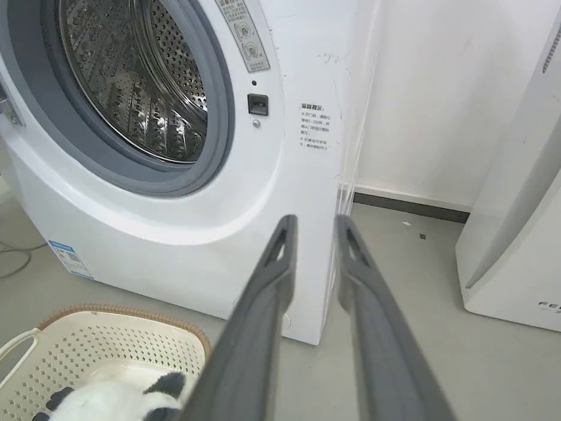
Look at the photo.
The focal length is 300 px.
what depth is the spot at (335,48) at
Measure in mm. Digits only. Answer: 246
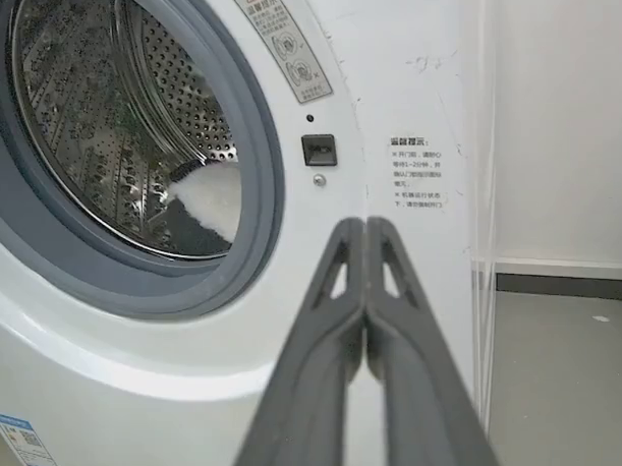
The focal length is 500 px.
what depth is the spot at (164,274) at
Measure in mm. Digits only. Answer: 547
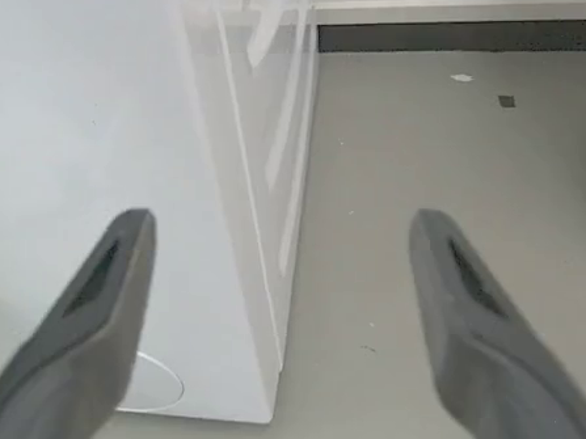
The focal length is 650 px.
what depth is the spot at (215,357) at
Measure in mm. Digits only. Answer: 413
